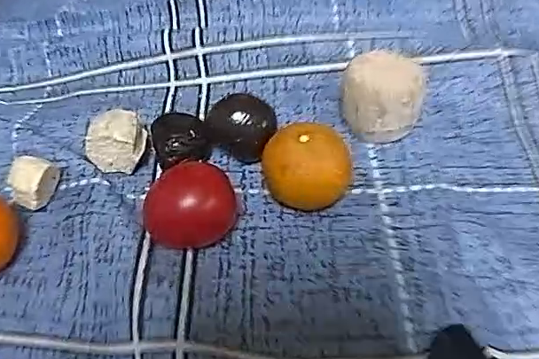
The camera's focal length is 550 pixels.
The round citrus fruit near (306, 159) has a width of 3.1 cm.
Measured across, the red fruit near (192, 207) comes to 3.2 cm.
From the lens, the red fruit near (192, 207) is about 18.1 cm away.
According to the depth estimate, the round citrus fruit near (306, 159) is 18.4 cm from the camera.
